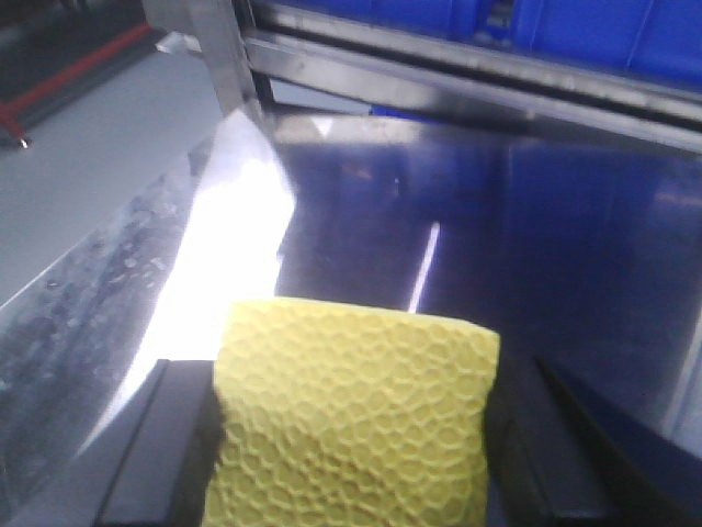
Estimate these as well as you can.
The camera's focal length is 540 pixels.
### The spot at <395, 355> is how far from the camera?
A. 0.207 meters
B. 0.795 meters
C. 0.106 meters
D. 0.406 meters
C

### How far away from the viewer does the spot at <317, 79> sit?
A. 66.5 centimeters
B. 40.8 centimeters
A

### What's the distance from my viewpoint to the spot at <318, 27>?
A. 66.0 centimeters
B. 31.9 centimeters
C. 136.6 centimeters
A

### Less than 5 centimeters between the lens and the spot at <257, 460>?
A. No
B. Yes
A

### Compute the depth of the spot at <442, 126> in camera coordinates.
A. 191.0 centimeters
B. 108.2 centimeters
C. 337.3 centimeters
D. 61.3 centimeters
D

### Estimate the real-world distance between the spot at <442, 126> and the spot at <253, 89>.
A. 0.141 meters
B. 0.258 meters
B

